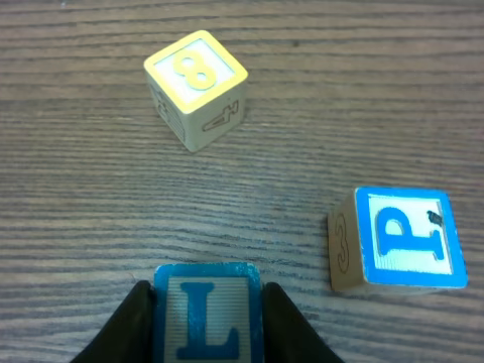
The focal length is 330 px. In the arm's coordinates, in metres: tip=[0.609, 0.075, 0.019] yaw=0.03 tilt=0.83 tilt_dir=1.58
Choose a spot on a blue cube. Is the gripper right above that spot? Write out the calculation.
Blue cube: pixel (207, 329)
Spot straight below the gripper: (218, 300)
Error right in the image ≈ -0.002 m
Error up in the image ≈ -0.008 m
Image right, in the arm's axes = (cos(yaw), sin(yaw)) = (cos(0.03), sin(0.03)) = (1.000, 0.030)
Image up, in the arm's axes = (-sin(yaw), cos(yaw)) = (-0.030, 1.000)
Move = error right × image right + error up × image up = -0.002 × (1.000, 0.030) + (-0.008) × (-0.030, 1.000) = (-0.002, -0.008) m
New position = tip + move = (0.609, 0.075) + (-0.002, -0.008) = (0.607, 0.067) m
Length of the move = √((-0.002)² + (-0.008)²) = 0.008 m
Lined up (within 0.02 m)? 0.008 < 0.02, so yes
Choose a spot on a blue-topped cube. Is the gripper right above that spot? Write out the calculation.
Blue-topped cube: pixel (395, 250)
Spot straight below the gripper: (218, 300)
Error right in the image ≈ 0.052 m
Error up in the image ≈ 0.013 m
Image right, in the arm's axes = (cos(yaw), sin(yaw)) = (cos(0.03), sin(0.03)) = (1.000, 0.030)
Image up, in the arm's axes = (-sin(yaw), cos(yaw)) = (-0.030, 1.000)
Move = error right × image right + error up × image up = 0.052 × (1.000, 0.030) + 0.013 × (-0.030, 1.000) = (0.052, 0.015) m
New position = tip + move = (0.609, 0.075) + (0.052, 0.015) = (0.661, 0.090) m
Length of the move = √(0.052² + 0.015²) = 0.054 m
Lined up (within 0.02 m)? 0.054 ≥ 0.02, so no
